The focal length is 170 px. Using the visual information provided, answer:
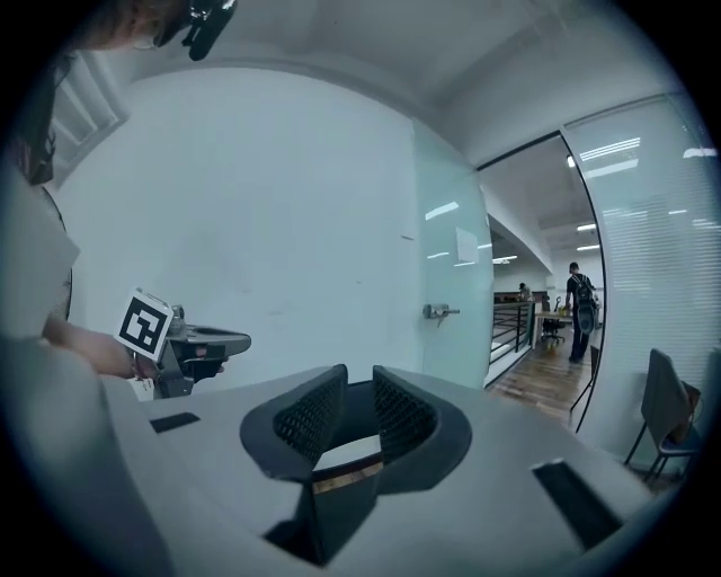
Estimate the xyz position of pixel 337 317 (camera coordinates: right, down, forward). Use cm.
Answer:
(-10.6, 14.3, 75.3)

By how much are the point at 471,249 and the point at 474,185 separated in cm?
69.6

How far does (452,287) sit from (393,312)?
0.415 meters

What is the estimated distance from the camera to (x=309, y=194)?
712 millimetres

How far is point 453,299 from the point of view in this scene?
96.6 centimetres

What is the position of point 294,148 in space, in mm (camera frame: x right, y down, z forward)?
(-328, -680, 676)

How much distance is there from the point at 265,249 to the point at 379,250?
53.4cm

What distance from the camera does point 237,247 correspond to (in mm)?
580

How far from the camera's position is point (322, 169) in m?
0.739

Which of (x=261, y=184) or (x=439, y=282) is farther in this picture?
(x=439, y=282)

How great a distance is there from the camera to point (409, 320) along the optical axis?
0.933 metres

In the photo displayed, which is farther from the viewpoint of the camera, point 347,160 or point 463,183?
point 463,183

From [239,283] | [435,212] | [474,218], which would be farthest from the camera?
[474,218]

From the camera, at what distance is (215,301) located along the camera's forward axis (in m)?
0.537

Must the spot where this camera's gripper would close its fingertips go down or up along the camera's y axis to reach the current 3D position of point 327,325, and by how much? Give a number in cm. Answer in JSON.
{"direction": "down", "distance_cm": 12.2}

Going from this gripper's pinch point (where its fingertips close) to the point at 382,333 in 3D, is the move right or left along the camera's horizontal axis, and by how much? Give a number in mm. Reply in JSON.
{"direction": "right", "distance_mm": 118}

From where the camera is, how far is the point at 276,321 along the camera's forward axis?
25.13 inches

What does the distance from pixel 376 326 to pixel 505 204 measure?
112.44 inches

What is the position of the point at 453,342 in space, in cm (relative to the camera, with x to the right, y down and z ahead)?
(57.4, 35.1, 95.3)

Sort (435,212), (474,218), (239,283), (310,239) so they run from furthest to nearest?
(474,218) > (435,212) > (310,239) > (239,283)

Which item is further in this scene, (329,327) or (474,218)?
(474,218)

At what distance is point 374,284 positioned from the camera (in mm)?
841

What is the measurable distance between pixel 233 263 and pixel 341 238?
0.476m

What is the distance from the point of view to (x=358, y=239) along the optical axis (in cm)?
81.2

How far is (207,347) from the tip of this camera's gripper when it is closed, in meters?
0.192

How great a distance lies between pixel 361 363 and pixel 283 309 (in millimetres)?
450

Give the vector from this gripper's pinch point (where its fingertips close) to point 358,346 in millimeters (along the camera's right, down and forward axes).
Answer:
(-3, 241, 686)
